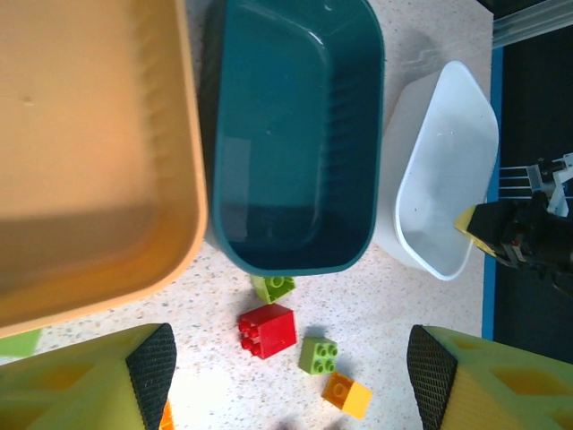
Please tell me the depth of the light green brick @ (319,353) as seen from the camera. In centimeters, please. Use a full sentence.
The light green brick @ (319,353) lies at roughly 34.3 centimeters from the camera.
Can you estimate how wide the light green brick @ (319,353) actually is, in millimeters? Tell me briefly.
The light green brick @ (319,353) has a width of 37 millimeters.
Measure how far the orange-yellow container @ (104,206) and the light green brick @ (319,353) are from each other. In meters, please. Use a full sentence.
Taking depth into account, the orange-yellow container @ (104,206) and the light green brick @ (319,353) are 0.237 meters apart.
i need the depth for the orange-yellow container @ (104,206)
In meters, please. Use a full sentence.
Looking through the camera, the orange-yellow container @ (104,206) is about 0.242 meters away.
